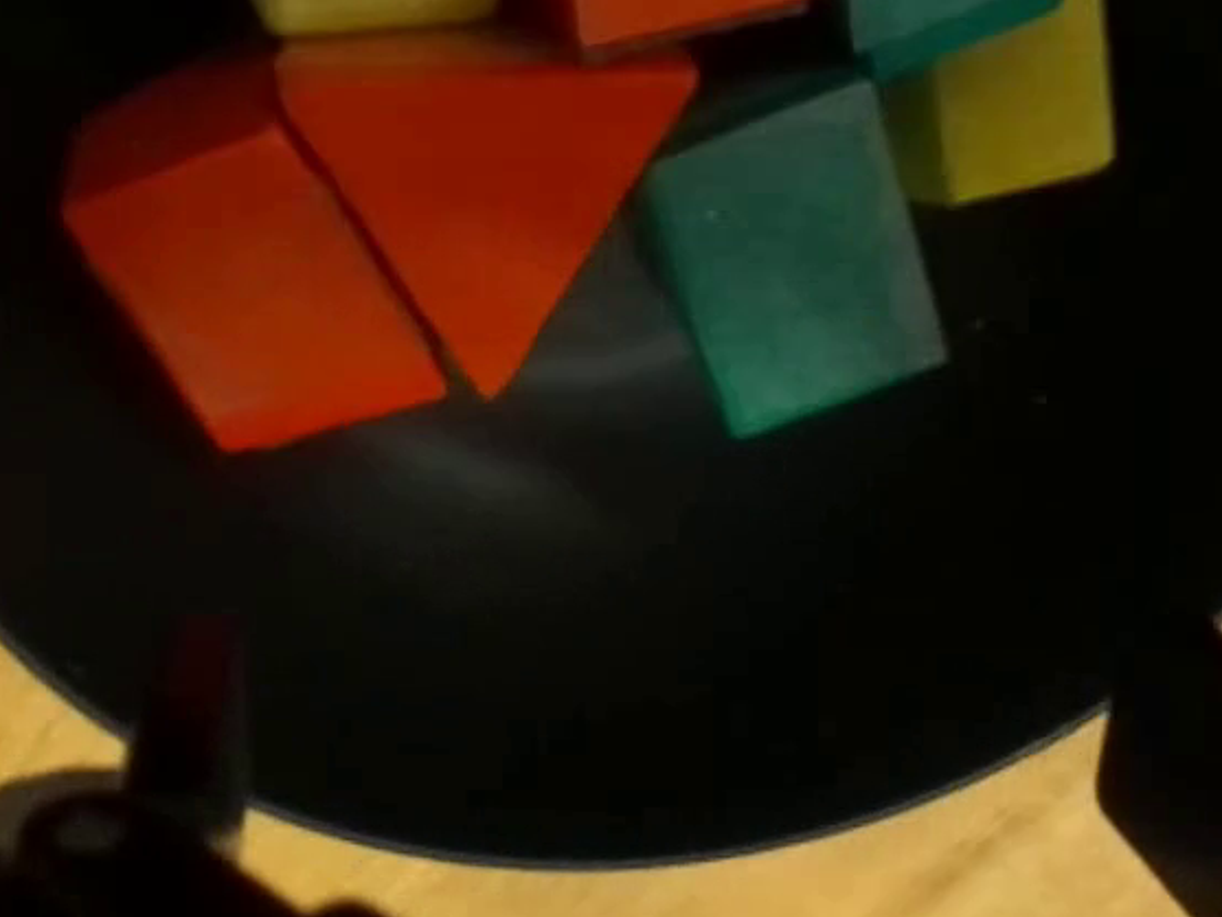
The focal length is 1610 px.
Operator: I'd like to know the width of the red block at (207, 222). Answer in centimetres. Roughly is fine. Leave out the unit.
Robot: 3
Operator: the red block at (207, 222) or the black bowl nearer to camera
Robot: red block
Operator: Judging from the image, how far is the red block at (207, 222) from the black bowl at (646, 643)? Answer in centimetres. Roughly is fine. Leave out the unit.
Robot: 9
